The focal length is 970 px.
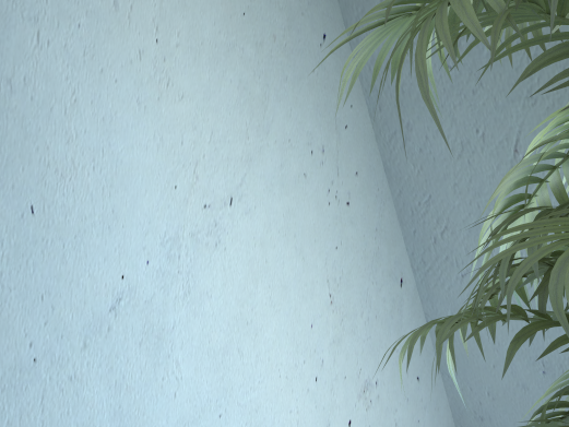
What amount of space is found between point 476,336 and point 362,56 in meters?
0.34

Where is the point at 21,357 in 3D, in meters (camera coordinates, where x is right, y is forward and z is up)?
(-0.39, 1.41, -0.21)

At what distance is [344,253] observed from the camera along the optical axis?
210 cm

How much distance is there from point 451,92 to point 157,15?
2.26 ft

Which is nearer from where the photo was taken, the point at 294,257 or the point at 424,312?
the point at 294,257

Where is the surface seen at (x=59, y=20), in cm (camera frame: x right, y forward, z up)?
(-34, 147, 29)

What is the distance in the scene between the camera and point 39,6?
1.44 metres

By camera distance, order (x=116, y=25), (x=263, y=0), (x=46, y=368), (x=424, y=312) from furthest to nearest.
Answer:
1. (x=424, y=312)
2. (x=263, y=0)
3. (x=116, y=25)
4. (x=46, y=368)

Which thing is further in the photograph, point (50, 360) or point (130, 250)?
point (130, 250)

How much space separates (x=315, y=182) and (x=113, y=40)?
60 cm

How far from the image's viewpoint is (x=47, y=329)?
145 centimetres

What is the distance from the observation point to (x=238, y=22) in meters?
1.81

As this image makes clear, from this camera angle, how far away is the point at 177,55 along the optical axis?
5.52 ft

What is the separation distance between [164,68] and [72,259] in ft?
1.24

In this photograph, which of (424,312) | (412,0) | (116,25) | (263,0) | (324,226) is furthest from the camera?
(424,312)

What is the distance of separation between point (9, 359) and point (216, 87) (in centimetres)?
64

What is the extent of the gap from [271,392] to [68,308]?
557mm

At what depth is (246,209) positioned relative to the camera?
183cm

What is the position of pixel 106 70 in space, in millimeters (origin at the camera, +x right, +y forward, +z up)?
(-284, 1549, 227)

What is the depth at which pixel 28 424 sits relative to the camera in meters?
1.42

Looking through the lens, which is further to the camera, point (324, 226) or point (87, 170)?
point (324, 226)

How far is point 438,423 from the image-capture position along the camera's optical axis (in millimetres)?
2455

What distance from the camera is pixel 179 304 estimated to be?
1684 mm
